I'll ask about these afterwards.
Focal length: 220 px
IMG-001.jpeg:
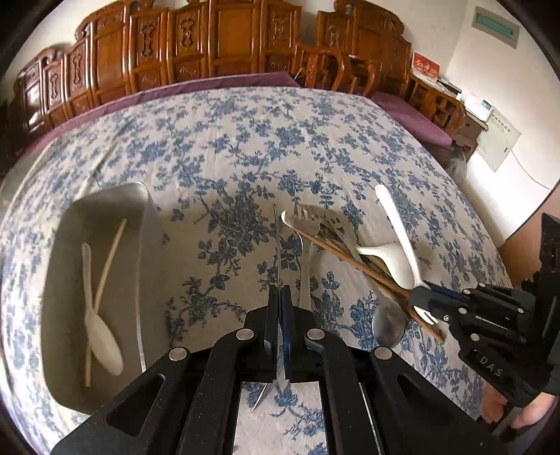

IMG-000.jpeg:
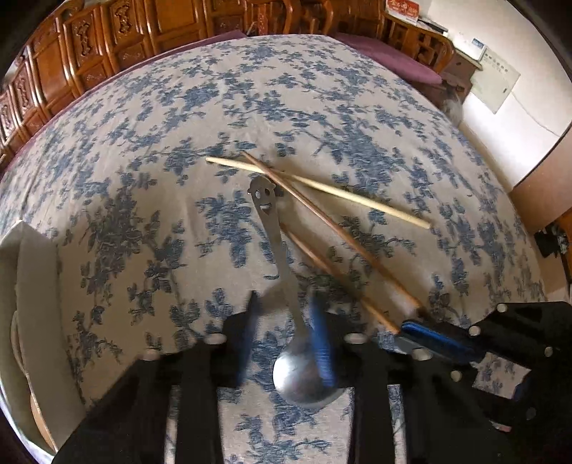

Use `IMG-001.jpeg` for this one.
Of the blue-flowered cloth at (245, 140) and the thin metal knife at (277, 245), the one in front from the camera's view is the thin metal knife.
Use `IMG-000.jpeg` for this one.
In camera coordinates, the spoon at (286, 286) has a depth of 13.3 centimetres.
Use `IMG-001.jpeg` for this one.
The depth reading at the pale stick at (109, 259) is 17.6 centimetres.
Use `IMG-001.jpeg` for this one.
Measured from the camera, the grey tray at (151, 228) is 16.7 centimetres away.
